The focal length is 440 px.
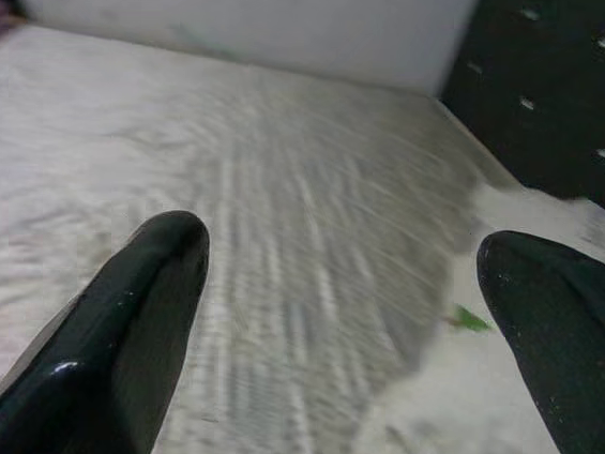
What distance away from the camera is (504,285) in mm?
92

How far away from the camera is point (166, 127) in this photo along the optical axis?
2.897 ft

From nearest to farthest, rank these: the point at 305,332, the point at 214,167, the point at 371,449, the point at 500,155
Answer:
the point at 371,449
the point at 305,332
the point at 214,167
the point at 500,155

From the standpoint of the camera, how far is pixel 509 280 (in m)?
0.09

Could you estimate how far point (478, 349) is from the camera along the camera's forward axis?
42.8cm

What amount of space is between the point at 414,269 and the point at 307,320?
0.23 metres

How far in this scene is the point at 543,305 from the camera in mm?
78

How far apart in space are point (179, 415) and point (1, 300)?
0.25m

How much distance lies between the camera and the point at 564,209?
667 mm

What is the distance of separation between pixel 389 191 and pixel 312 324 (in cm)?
40.8

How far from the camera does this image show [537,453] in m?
0.36

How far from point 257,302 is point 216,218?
7.01 inches

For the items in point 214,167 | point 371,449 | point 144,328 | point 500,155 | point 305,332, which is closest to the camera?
point 144,328

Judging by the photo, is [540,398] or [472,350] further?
[472,350]

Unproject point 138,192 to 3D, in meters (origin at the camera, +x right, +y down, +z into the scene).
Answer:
(-0.260, -0.056, 0.706)

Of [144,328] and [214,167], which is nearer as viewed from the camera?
[144,328]

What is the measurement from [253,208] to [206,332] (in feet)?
0.88

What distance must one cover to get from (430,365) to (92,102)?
82.6cm

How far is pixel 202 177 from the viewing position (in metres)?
0.78

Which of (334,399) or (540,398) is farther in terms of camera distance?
(334,399)

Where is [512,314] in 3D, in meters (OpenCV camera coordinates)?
(0.044, 0.018, 0.090)

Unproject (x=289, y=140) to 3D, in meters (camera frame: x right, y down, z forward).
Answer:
(-0.028, -0.189, 0.958)

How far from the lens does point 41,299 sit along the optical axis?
0.51 meters
